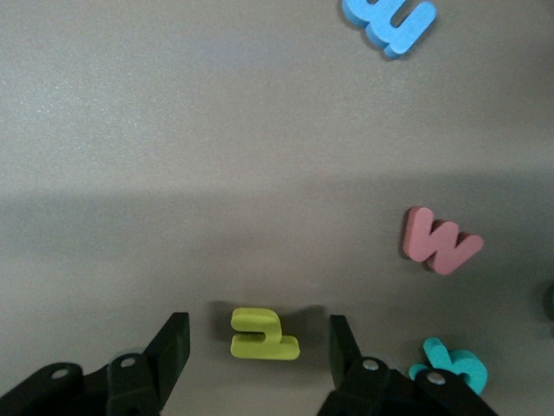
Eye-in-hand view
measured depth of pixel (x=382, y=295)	6.6 inches
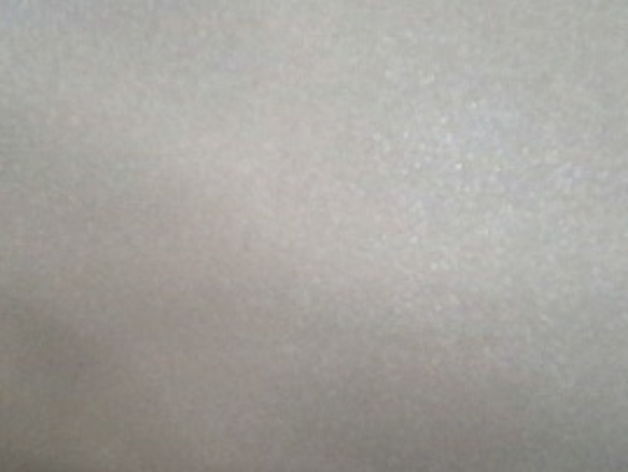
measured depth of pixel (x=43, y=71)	5.1 inches
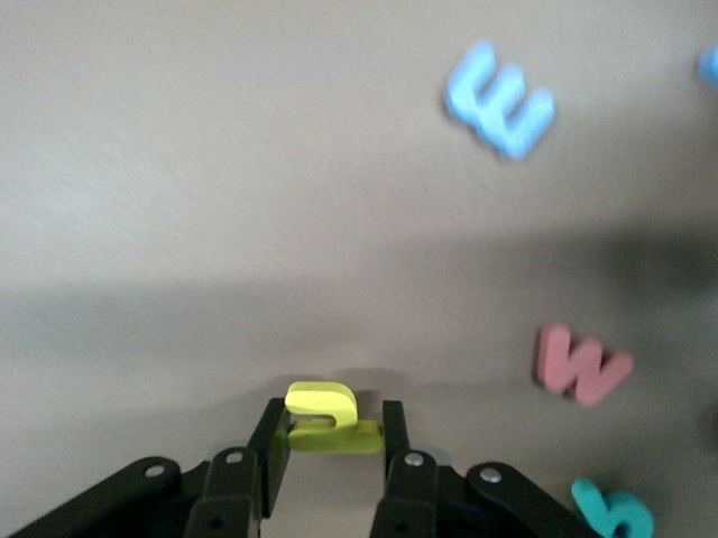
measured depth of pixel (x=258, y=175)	6.6 inches
